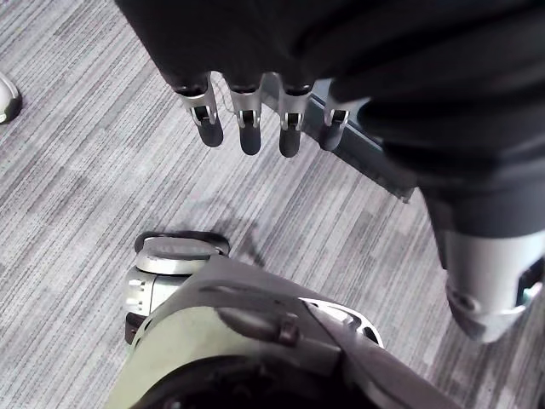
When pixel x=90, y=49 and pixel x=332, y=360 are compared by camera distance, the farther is pixel x=90, y=49.
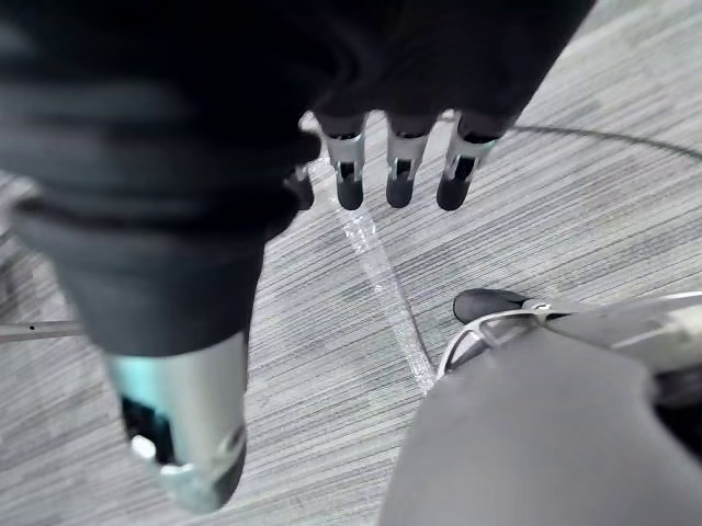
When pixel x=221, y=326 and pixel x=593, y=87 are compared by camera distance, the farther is pixel x=593, y=87.
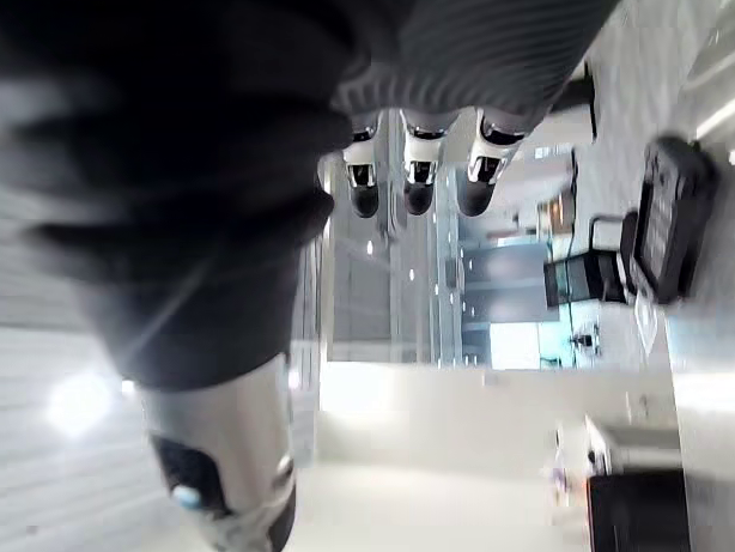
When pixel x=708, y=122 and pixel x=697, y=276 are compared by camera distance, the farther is pixel x=697, y=276.
